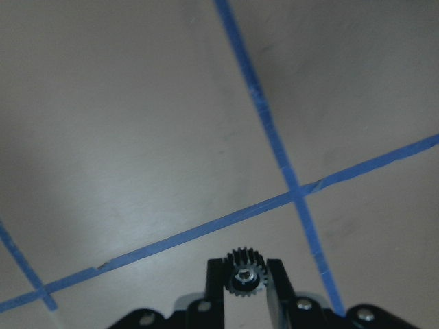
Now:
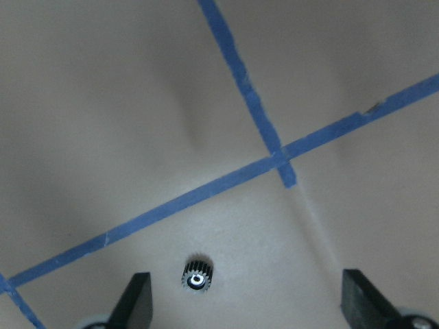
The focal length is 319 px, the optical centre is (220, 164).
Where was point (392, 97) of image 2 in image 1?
[114, 259]
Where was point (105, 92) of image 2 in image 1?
out of view
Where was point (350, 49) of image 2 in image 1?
[82, 229]
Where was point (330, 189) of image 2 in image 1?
[81, 313]
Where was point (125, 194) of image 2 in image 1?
out of view
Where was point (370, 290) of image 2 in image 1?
on the gripper
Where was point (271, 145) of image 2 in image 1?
[35, 284]
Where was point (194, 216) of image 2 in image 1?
out of view
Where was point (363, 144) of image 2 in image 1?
[100, 286]
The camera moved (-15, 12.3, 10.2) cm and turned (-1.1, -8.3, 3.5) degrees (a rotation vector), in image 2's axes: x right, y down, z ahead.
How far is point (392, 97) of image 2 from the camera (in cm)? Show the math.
In image 1: (114, 259)
Lens distortion: small
Corrected for the turn = (114, 259) rotated by (1.1, 8.3, -3.5) degrees = (169, 254)
Parallax in x = 169 - 392 = -223 px
Pixels from centre = 169 - 220 = -51 px
Depth = (focal length × move right - pixels from centre × move ahead) / parallax = (319 × (-15) - (-51) × 10.2) / (-223) = (-4785 - (-520.2)) / (-223) = -4264.8 / (-223) = 19.1 cm
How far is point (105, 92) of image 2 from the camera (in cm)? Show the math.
In image 1: out of view, so can't triangulate
Depth ≈ 20.4 cm
